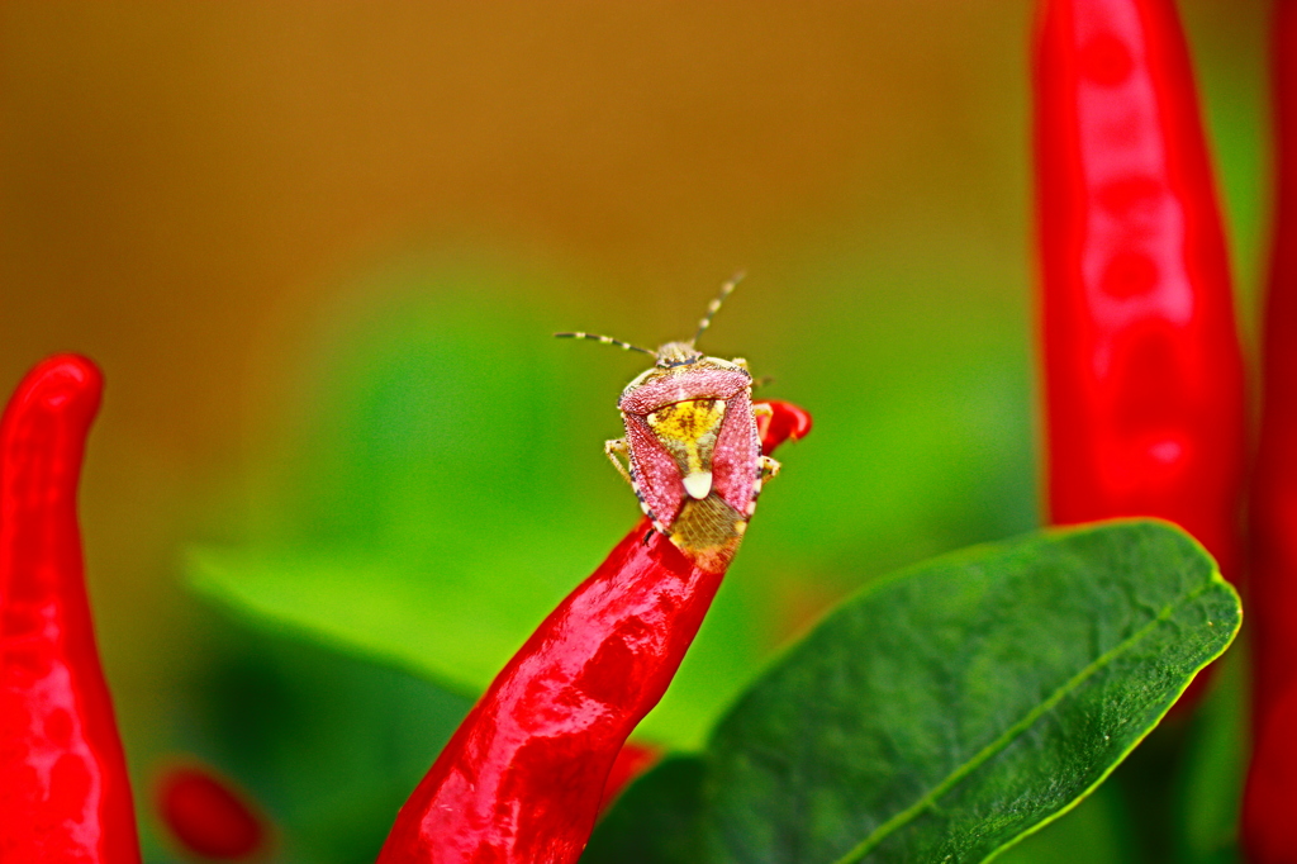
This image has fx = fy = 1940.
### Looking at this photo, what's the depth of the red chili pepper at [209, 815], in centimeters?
11 cm

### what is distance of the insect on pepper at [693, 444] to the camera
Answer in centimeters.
10 cm

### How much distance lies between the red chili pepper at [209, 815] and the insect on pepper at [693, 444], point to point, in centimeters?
4 cm

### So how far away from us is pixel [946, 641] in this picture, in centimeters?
9 cm

